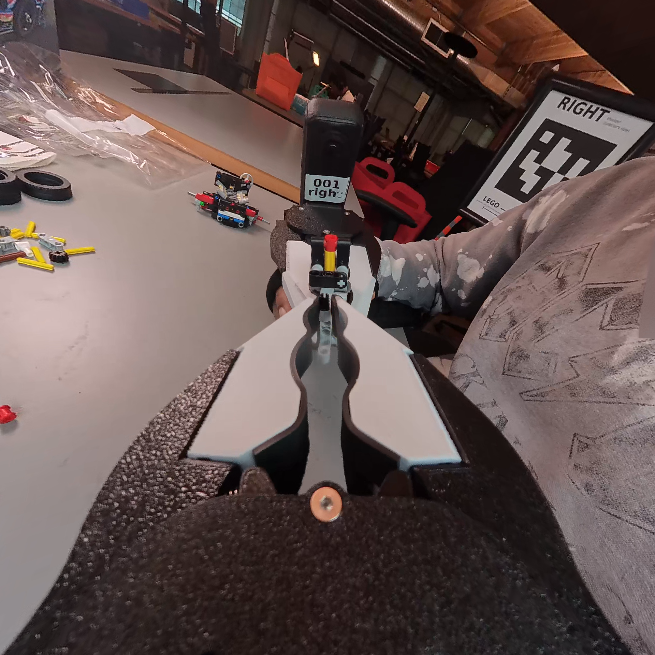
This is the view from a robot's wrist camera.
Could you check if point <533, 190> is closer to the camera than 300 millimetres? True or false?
false
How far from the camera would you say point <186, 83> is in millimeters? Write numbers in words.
nine hundred eighty-nine millimetres
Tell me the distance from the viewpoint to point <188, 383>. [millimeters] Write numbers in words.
two hundred twenty-two millimetres
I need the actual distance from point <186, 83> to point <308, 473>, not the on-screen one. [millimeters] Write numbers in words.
one thousand three hundred fifty-two millimetres
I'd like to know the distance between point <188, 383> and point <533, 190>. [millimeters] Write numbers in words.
eight hundred four millimetres
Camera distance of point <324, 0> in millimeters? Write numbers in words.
four thousand two hundred nineteen millimetres
